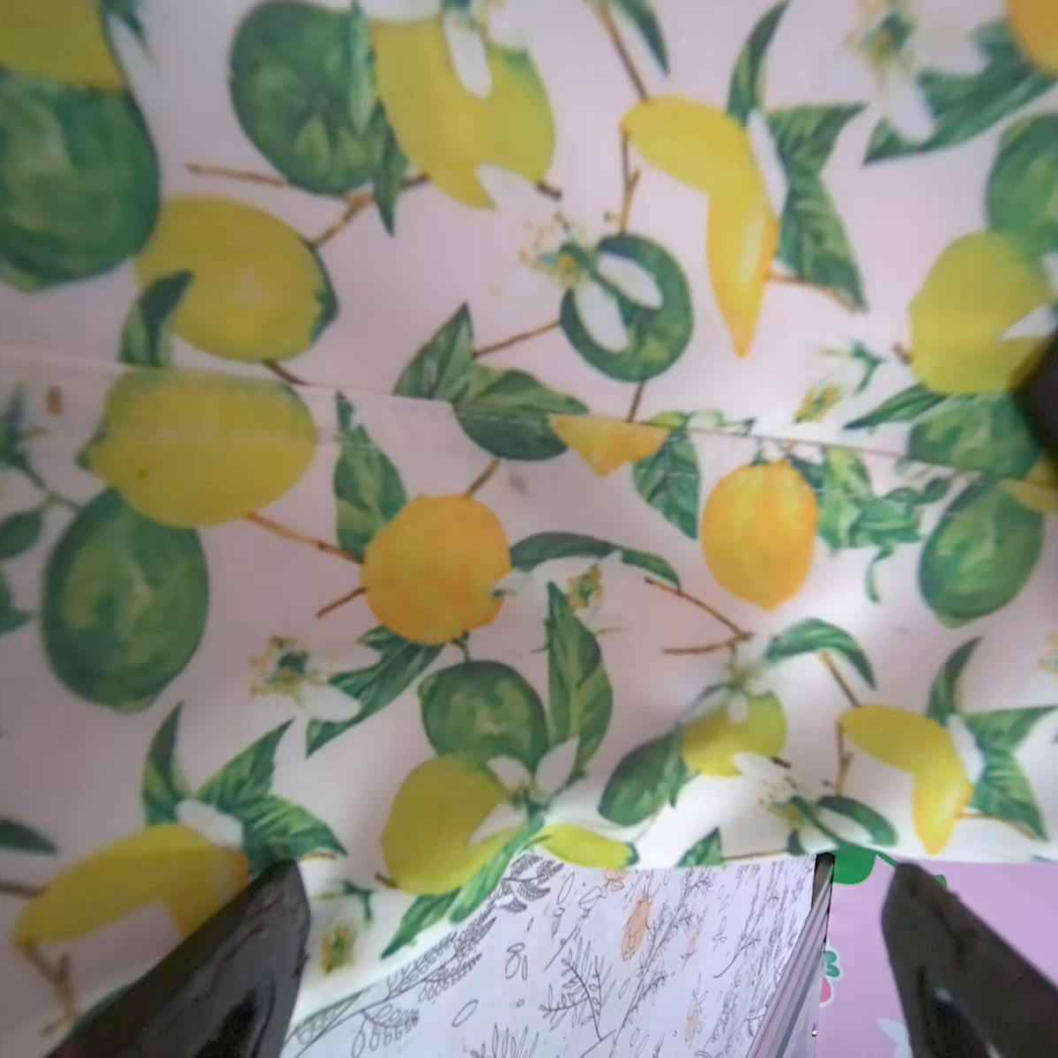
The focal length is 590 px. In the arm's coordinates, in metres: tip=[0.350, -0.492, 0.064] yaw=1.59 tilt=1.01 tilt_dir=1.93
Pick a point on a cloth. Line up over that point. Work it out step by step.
Cloth: pixel (508, 458)
Going straight down, the gripper lands at: (495, 829)
Error right in the image ≈ 0.001 m
Error up in the image ≈ 0.063 m
Image right, in the arm's axes = (cos(yaw), sin(yaw)) = (cos(1.59), sin(1.59)) = (-0.019, 1.000)
Image up, in the arm's axes = (-sin(yaw), cos(yaw)) = (-1.000, -0.019)
Move = error right × image right + error up × image up = 0.001 × (-0.019, 1.000) + 0.063 × (-1.000, -0.019) = (-0.063, 0.000) m
New position = tip + move = (0.350, -0.492) + (-0.063, 0.000) = (0.287, -0.492) m
Length of the move = √((-0.063)² + 0.000²) = 0.063 m
Lined up already (within 0.02 m)? 0.063 ≥ 0.02, so no
